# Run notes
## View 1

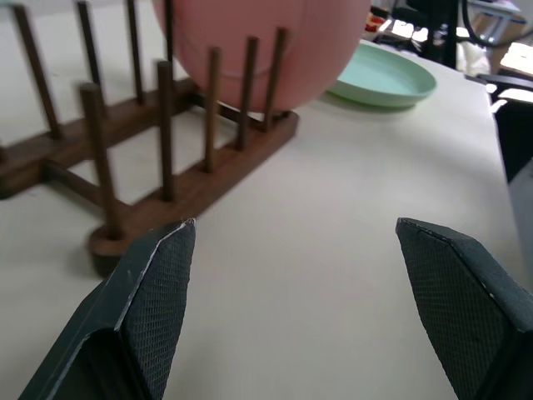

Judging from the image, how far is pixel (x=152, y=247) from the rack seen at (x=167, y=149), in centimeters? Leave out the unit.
9.9

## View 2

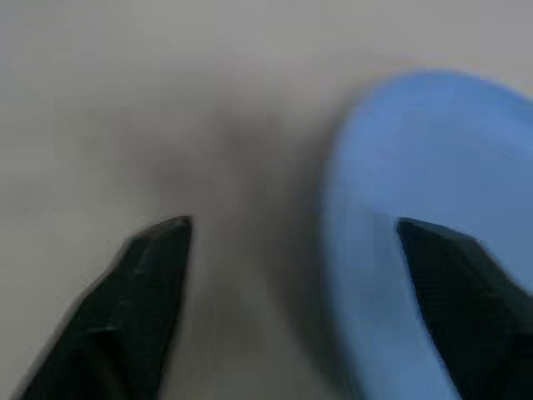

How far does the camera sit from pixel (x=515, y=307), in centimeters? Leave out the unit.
6.0

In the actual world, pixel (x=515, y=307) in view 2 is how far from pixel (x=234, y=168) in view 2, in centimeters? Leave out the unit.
9.1

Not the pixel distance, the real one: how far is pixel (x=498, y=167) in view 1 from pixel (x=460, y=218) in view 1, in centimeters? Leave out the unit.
12.7

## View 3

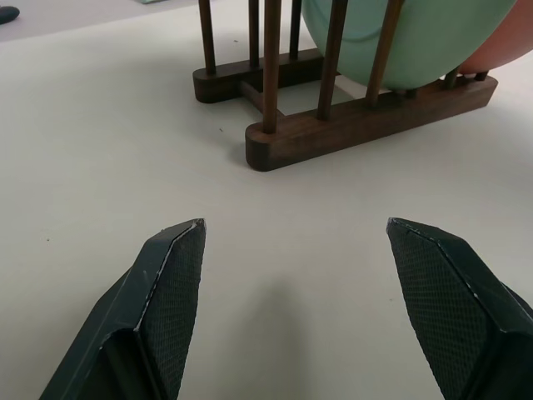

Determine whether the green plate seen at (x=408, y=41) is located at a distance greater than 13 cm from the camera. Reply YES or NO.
YES

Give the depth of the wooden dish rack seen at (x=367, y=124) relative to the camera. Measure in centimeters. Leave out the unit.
20.6

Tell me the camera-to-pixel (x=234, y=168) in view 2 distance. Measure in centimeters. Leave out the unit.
12.2

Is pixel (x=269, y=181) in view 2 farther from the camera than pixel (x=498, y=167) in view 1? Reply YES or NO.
NO

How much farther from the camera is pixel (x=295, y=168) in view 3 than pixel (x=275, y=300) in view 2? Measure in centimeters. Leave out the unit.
9.3

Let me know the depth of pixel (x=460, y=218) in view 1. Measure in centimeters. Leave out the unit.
25.5

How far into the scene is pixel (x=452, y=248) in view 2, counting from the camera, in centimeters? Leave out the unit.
7.5

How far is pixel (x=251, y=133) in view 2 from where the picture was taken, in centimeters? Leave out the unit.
13.3

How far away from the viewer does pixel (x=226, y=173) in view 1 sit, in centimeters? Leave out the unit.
22.2

